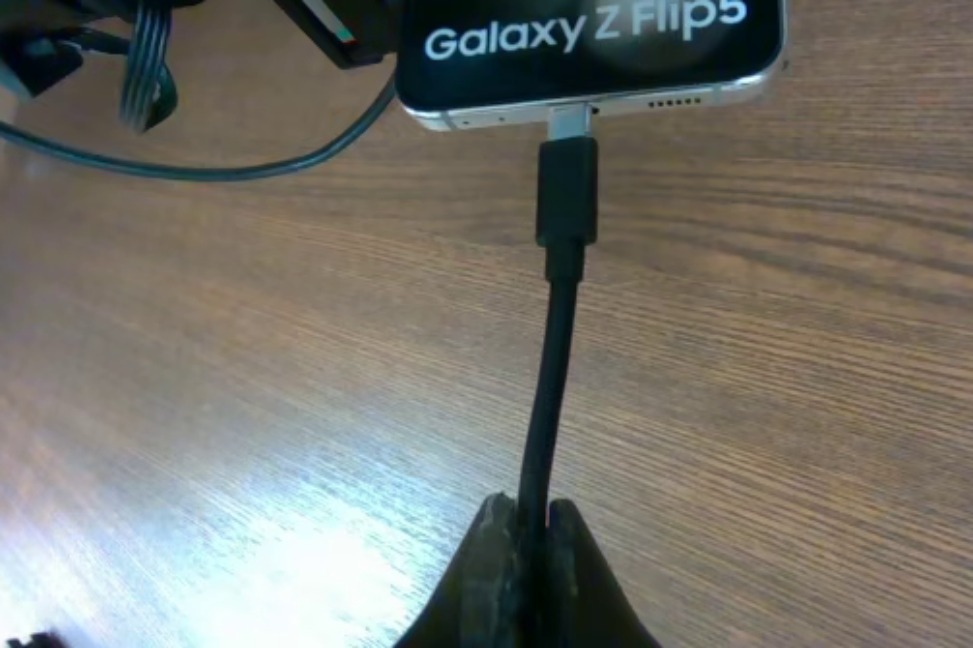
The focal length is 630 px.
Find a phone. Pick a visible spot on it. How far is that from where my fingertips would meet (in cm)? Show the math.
Where the fingertips would meet: at (538, 528), depth ≈ 9.5 cm
Phone: at (629, 31), depth ≈ 11.0 cm
Ahead = object depth - fingertip depth = 11.0 - 9.5 = 1.5 cm
Right of the fingertips ≈ 1.6 cm
Down from the fingertips ≈ -8.2 cm
Straight-line distance = √(ahead² + right² + down²) = √(1.5² + 1.6² + (-8.2)²) = 8.5 cm
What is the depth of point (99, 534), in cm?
41.7
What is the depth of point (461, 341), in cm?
27.8
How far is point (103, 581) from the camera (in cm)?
40.4
